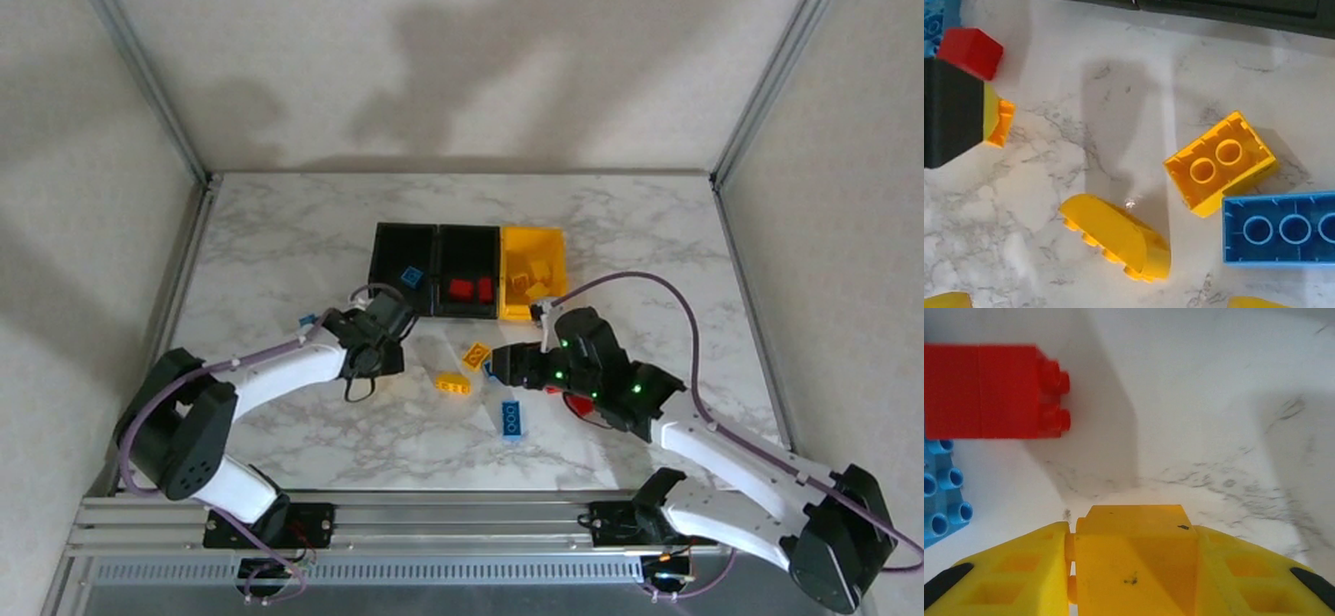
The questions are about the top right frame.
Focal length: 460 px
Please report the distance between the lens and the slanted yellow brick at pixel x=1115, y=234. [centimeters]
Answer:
23.4cm.
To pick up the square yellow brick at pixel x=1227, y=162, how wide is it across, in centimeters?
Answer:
Maybe 4.7cm.
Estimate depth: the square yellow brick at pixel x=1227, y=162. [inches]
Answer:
Depth: 9.0in.
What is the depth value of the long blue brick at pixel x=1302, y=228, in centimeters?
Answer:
The camera is 20.1cm from the long blue brick at pixel x=1302, y=228.
